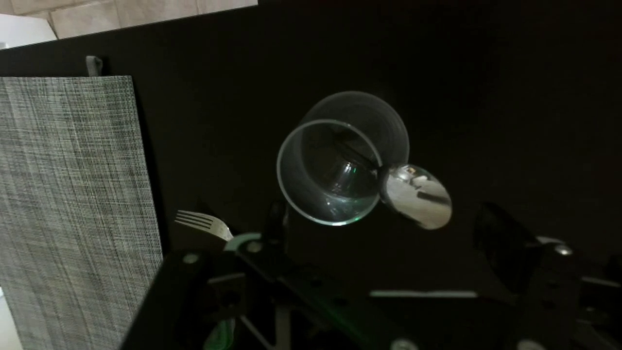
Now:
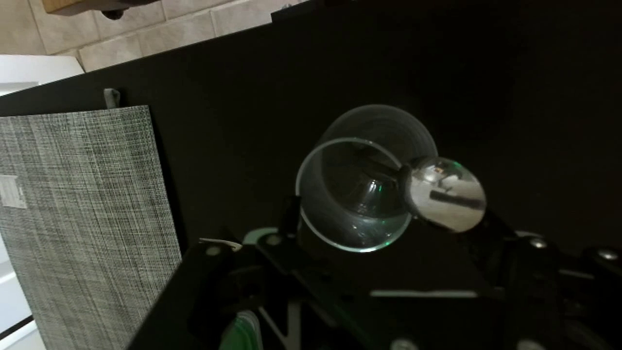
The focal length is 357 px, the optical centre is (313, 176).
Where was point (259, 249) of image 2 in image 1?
on the gripper
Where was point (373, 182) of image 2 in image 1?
[348, 164]
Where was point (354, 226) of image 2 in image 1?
[327, 203]
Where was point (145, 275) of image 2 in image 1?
[120, 245]
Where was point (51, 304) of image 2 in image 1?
[19, 270]
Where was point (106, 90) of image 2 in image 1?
[88, 57]
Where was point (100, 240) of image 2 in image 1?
[75, 208]
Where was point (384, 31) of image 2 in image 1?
[366, 22]
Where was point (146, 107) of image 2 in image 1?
[129, 77]
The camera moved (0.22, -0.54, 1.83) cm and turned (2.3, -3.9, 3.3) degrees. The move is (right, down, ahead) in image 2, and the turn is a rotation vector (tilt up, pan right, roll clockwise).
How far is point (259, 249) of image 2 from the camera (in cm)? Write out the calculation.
Same point in image 1: it moves with the camera, so can't triangulate
Depth: about 11.6 cm
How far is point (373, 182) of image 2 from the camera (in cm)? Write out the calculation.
Same point in image 1: (348, 164)
Lens distortion: small
With the camera's turn undone = (348, 164) rotated by (-2.3, 3.9, -3.3) degrees = (372, 176)
Parallax in y = 176 - 182 = -6 px, too small to triangulate
Depth: about 28.1 cm
